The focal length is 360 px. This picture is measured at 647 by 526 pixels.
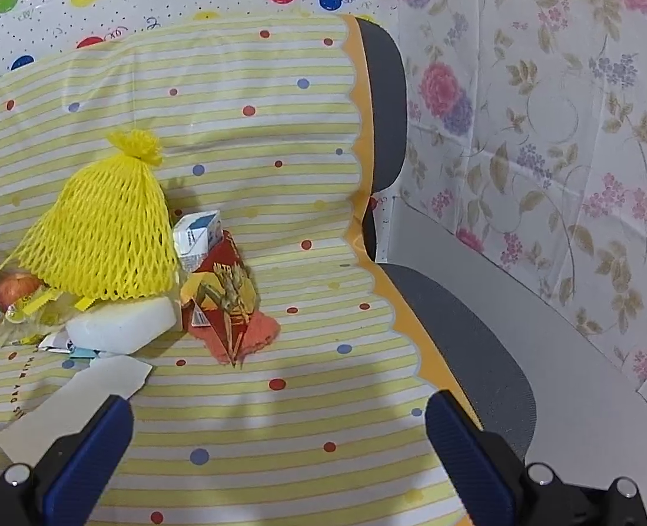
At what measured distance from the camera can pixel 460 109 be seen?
0.586 m

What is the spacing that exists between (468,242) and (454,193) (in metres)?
0.097

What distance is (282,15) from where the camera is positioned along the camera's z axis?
1.339 feet

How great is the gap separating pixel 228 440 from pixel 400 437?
5.32 inches

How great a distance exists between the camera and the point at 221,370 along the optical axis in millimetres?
317

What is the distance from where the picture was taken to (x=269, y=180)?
0.452 meters

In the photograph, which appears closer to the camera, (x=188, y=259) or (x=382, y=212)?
(x=188, y=259)

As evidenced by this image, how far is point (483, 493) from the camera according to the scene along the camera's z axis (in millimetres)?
70

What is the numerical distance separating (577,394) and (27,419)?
2.353ft

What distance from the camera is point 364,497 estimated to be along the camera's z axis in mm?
215

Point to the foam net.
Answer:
(109,235)

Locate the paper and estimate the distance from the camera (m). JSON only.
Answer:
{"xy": [79, 400], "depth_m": 0.255}

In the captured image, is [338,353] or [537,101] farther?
[537,101]

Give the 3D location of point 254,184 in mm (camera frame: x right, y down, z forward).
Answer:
(-85, -101, 449)

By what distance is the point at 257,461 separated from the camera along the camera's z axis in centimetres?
23.6

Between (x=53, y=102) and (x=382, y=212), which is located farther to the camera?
(x=382, y=212)

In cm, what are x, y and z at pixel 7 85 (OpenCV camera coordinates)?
(-41.3, -26.3, 30.8)

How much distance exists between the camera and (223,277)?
317 millimetres

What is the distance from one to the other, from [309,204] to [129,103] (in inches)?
10.56

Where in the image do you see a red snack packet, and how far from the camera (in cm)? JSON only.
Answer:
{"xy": [218, 290], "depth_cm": 30.1}
